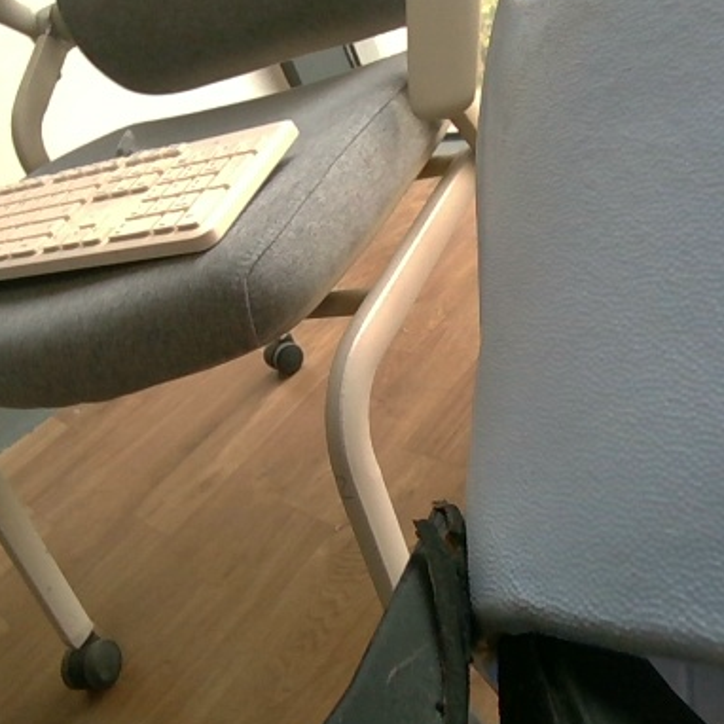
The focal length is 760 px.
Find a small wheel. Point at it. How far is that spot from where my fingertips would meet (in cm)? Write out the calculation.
Where the fingertips would meet: at (471, 526), depth ≈ 10.2 cm
Small wheel: at (91, 668), depth ≈ 84.1 cm
Ahead = object depth − fingertip depth = 84.1 − 10.2 = 73.9 cm
Right of the fingertips ≈ -35.9 cm
Down from the fingertips ≈ 31.6 cm
Distance = √(ahead² + right² + down²) = √(73.9² + (-35.9)² + 31.6²) = 88.0 cm
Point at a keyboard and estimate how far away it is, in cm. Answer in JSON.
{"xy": [95, 203], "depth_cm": 54.2}
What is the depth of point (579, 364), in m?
0.074
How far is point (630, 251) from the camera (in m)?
0.072
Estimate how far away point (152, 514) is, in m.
1.126
